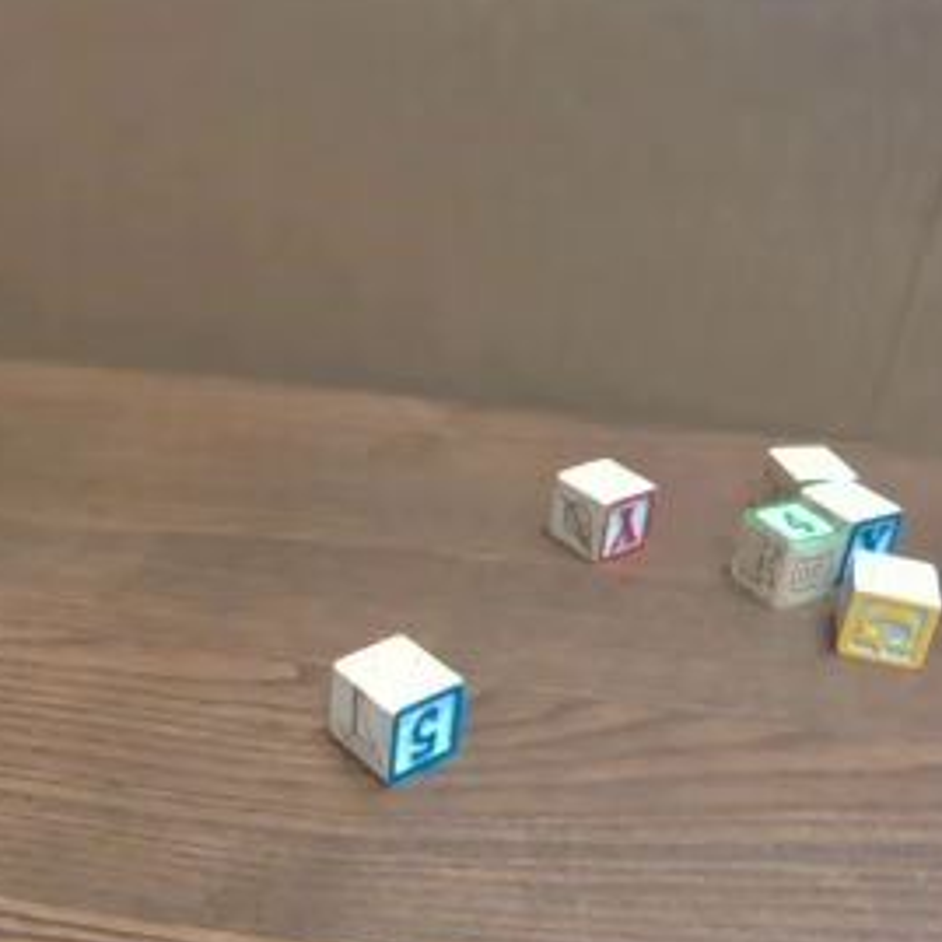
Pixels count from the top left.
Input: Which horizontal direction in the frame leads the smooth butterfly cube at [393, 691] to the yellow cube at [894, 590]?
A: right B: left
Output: A: right
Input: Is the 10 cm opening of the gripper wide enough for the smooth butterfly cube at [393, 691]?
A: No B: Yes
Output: B: Yes
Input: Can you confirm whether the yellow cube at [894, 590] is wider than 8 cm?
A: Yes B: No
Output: B: No
